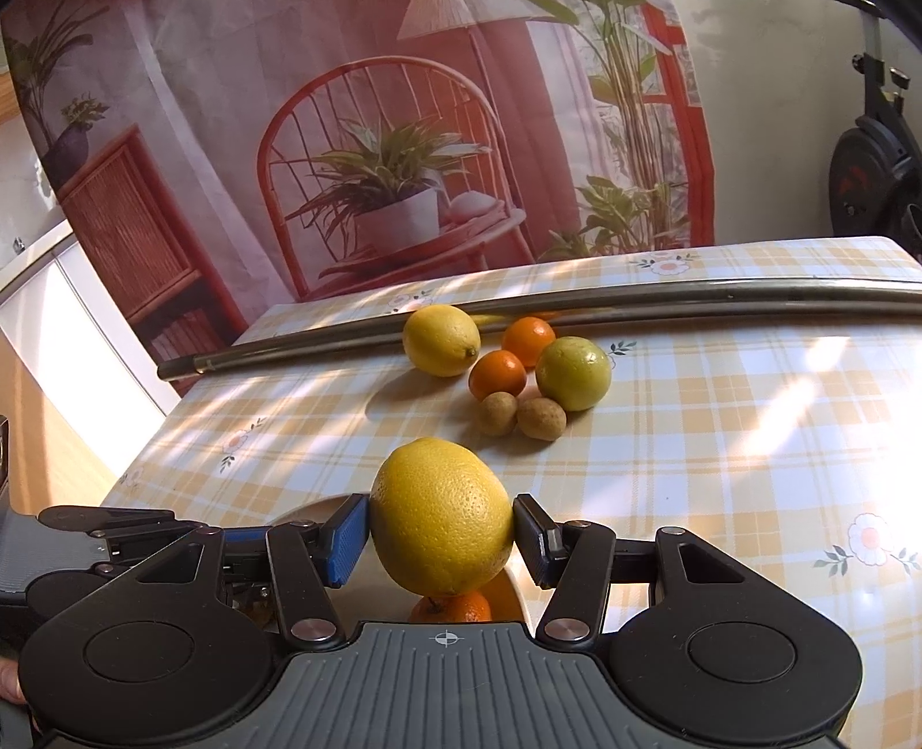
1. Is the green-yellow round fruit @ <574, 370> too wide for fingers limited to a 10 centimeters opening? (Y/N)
N
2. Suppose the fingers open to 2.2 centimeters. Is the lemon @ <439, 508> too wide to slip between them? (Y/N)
Y
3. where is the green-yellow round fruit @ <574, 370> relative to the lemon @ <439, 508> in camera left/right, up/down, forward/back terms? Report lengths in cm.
7.9 to the right; 4.9 up; 12.2 forward
